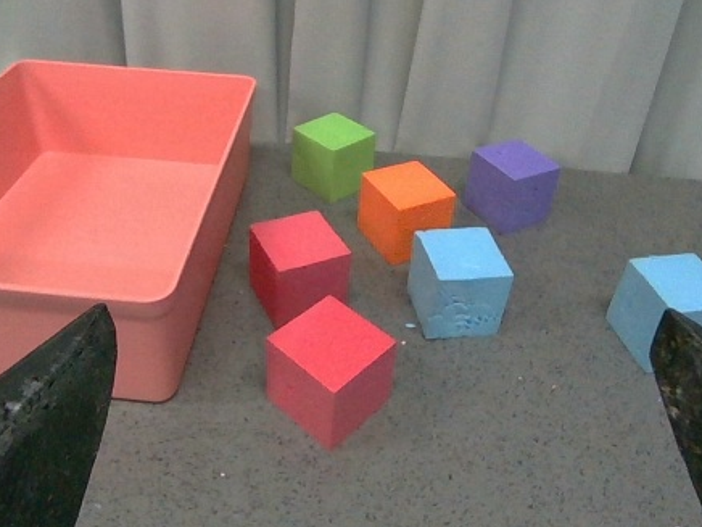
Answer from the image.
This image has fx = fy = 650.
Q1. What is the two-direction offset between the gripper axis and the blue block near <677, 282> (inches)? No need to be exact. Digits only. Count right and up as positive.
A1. (10, -8)

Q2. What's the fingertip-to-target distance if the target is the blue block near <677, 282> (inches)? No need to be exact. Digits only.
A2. 17

